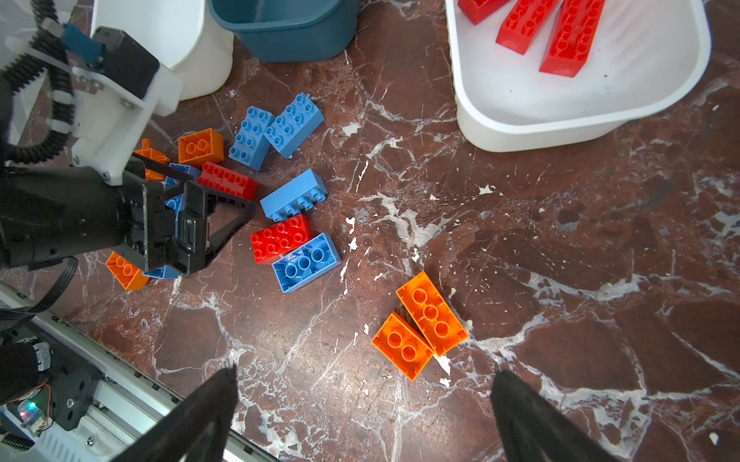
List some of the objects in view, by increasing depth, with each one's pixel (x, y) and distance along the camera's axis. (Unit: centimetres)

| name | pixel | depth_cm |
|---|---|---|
| white plastic bin | [646, 56] | 21.0 |
| orange toy brick | [439, 326] | 23.2 |
| orange toy brick | [400, 343] | 23.5 |
| red toy brick | [569, 48] | 23.5 |
| red toy brick | [524, 22] | 24.7 |
| blue toy brick | [301, 193] | 26.5 |
| dark blue plastic bin | [274, 30] | 26.6 |
| blue toy brick | [311, 260] | 26.6 |
| red toy brick | [271, 243] | 27.4 |
| blue toy brick | [299, 119] | 29.0 |
| blue toy brick | [250, 147] | 29.9 |
| orange toy brick | [195, 149] | 31.6 |
| white plastic bin | [183, 35] | 37.0 |

